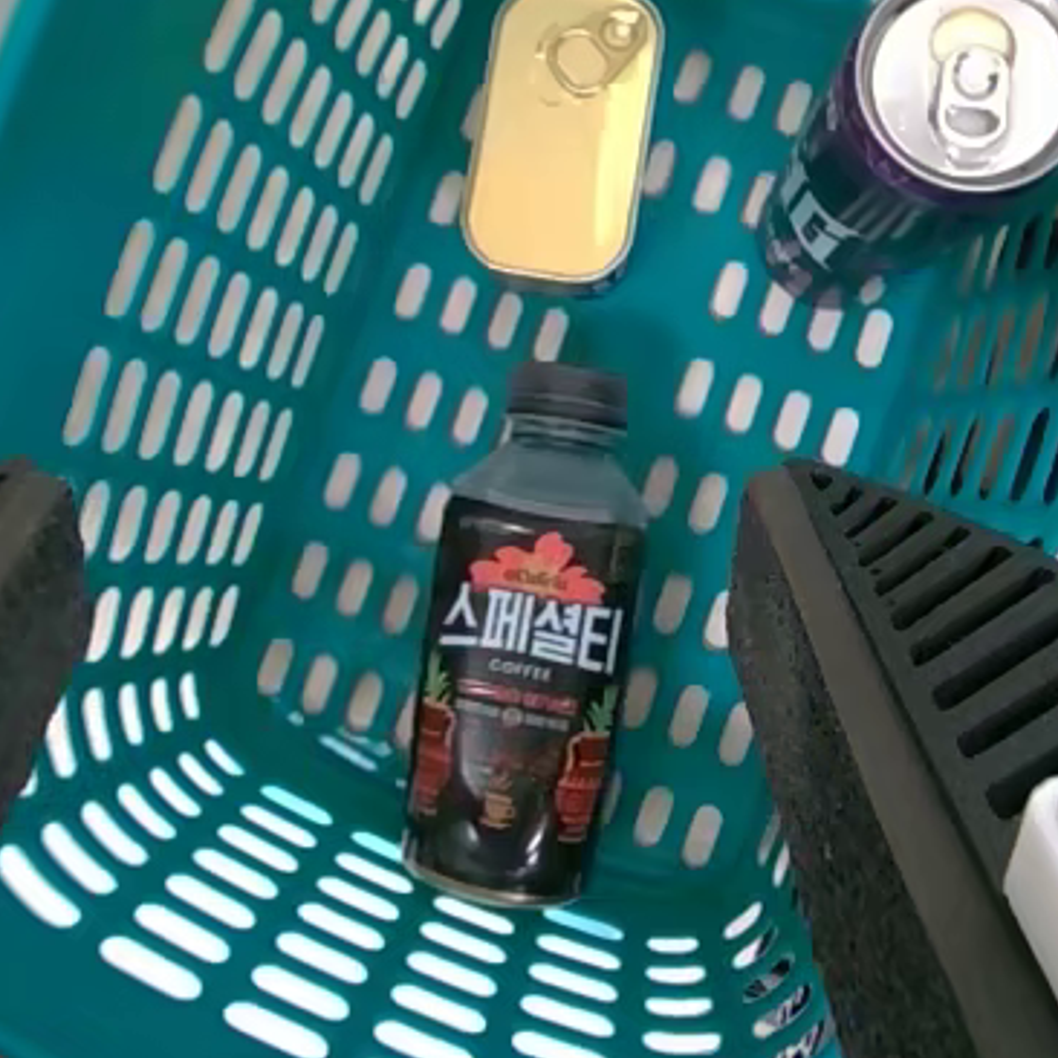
What is the maximum extent of the label? Answer: Estimated 111 millimetres.
Tell me the width of the label in the real world. Answer: Maybe 60 millimetres.
